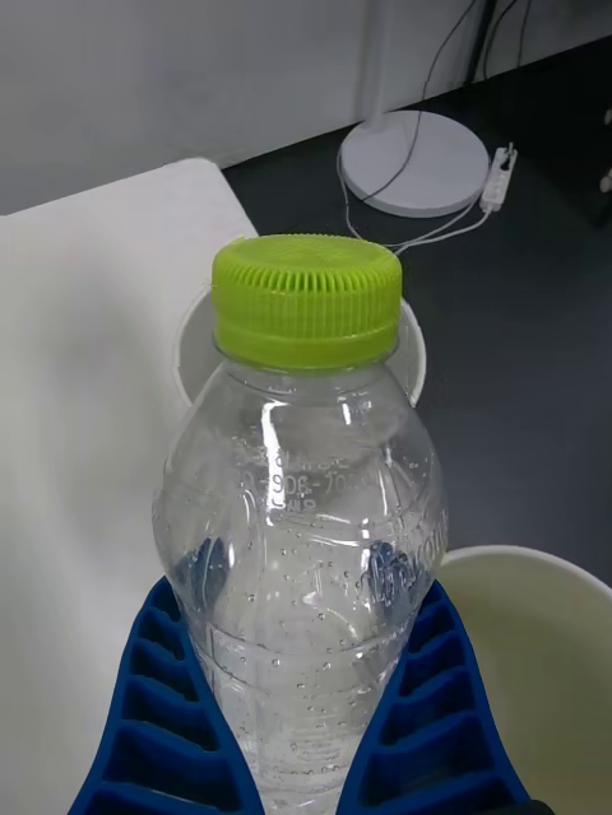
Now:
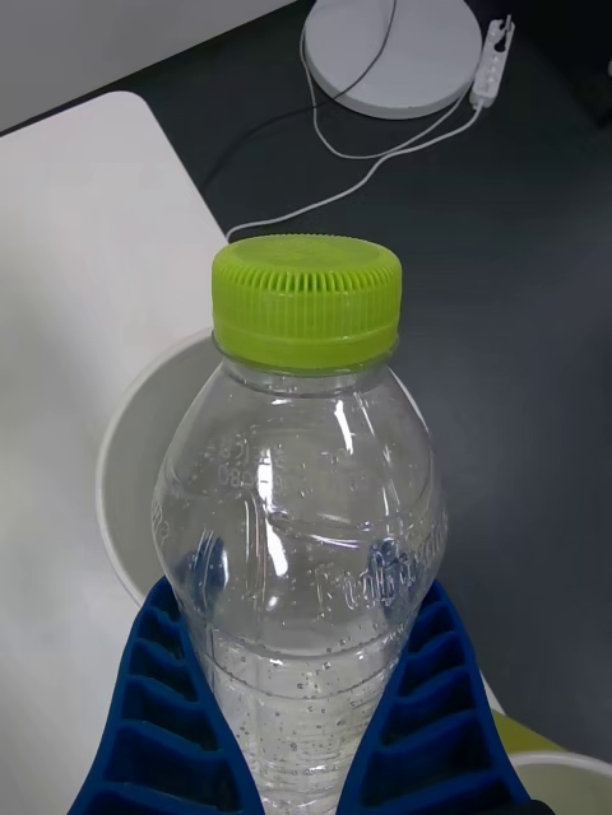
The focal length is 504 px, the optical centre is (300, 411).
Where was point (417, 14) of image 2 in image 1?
[435, 141]
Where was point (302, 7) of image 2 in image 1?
[341, 133]
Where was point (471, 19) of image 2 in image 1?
[479, 146]
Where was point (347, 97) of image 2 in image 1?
[374, 199]
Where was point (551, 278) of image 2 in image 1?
[556, 350]
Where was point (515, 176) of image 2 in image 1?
[522, 265]
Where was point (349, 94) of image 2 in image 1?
[377, 197]
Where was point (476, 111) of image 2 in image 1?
[485, 213]
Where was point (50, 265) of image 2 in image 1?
[132, 271]
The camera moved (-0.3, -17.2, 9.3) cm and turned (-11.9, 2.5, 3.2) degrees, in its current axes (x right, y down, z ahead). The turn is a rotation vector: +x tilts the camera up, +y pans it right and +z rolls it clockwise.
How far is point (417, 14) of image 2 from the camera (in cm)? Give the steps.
Match in image 1: (435, 141)
Lens distortion: too large to triangulate
Depth by eye: about 163.1 cm
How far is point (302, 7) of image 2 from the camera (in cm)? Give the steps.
Match in image 1: (341, 133)
Lens distortion: too large to triangulate
Depth by eye: about 170.9 cm
